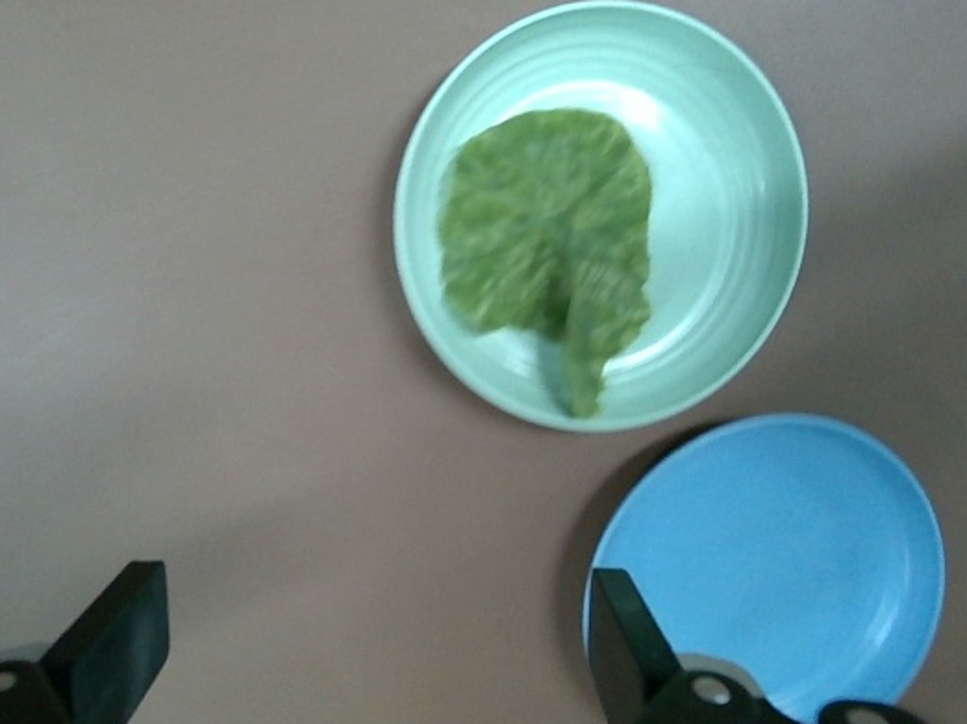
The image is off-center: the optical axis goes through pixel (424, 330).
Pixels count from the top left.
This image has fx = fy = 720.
1. Determine the 3D coordinates of the crinkled green lettuce in the camera frame, defined as x right, y down, z forward, and express them in m.
0.057, -0.050, 0.342
